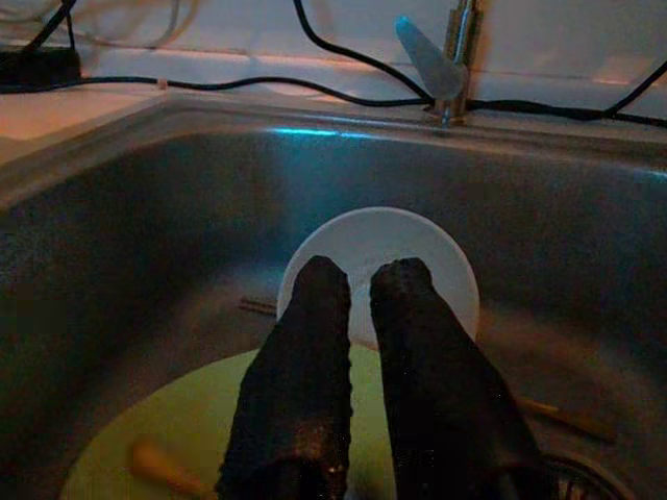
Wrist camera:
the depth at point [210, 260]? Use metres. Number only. 0.397
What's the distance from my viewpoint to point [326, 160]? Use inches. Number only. 14.9
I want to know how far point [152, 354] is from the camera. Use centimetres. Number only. 33.9
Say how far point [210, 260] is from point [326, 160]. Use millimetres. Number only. 147
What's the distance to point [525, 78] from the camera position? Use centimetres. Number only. 39.6
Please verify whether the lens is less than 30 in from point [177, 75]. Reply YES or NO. YES
